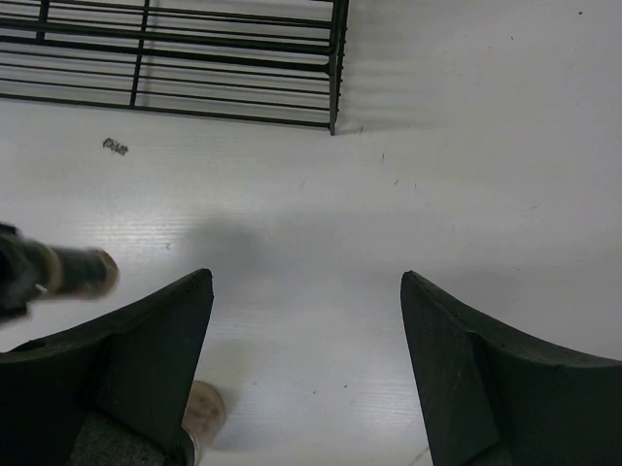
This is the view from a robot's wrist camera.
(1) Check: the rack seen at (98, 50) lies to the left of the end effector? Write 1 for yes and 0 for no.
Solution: 1
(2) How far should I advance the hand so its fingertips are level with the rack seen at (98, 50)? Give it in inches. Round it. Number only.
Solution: 13
